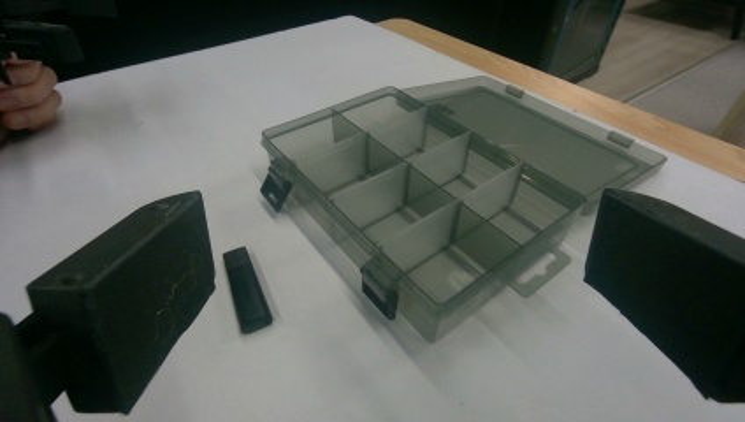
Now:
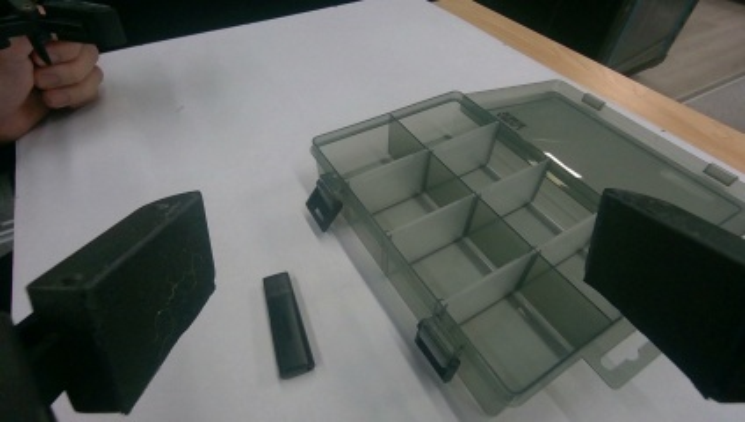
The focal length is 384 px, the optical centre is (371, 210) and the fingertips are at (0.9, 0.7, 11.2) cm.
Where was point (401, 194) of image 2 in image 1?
[346, 176]
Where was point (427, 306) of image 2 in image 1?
[368, 254]
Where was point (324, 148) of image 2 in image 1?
[274, 140]
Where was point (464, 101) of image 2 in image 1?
[399, 95]
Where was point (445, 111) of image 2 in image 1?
[383, 106]
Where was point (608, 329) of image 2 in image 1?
[520, 253]
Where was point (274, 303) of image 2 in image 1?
[234, 272]
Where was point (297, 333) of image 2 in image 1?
[255, 295]
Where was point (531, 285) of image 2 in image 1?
[464, 239]
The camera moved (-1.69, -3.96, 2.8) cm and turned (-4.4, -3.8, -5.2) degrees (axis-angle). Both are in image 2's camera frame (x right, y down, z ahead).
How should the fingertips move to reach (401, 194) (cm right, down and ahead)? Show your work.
Match in image 1: (346, 176)
Lens distortion: small
With the camera's turn undone = (346, 176) rotated by (4.4, 3.8, 5.2) degrees = (376, 145)
Parallax in y = 145 - 194 = -49 px
Pixels from centre = 145 - 210 = -65 px
Depth = (focal length * move down - pixels from centre * move ahead) / parallax = (384 * (-3.96) - (-65) * 2.8) / (-49) = (-1520.64 - (-182)) / (-49) = -1338.64 / (-49) = 27.3 cm
Right of the camera = (x - centre x) * depth / focal length = (401 - 371) * 27.3 / 384 = 2.1 cm
Down from the camera = (y - centre y) * depth / focal length = (194 - 210) * 27.3 / 384 = -1.1 cm
From the fingertips = (right, down, depth) - fingertips = (2.1, -1.1, 27.3) - (0.9, 0.7, 11.2) = (1.2, -1.8, 16.1) cm
If I closed now, would that point be between the fingertips? no
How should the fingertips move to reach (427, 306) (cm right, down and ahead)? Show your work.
Match in image 1: (368, 254)
Lens distortion: small
With the camera's turn undone = (368, 254) rotated by (4.4, 3.8, 5.2) degrees = (391, 225)
Parallax in y = 225 - 306 = -81 px
Pixels from centre = 225 - 210 = 15 px
Depth = (focal length * move down - pixels from centre * move ahead) / parallax = (384 * (-3.96) - 15 * 2.8) / (-81) = (-1520.64 - 42) / (-81) = -1562.64 / (-81) = 19.3 cm
Right of the camera = (x - centre x) * depth / focal length = (427 - 371) * 19.3 / 384 = 2.8 cm
Down from the camera = (y - centre y) * depth / focal length = (306 - 210) * 19.3 / 384 = 4.8 cm
From the fingertips = (right, down, depth) - fingertips = (2.8, 4.8, 19.3) - (0.9, 0.7, 11.2) = (1.9, 4.1, 8.1) cm
If I closed now, would that point be between the fingertips? no
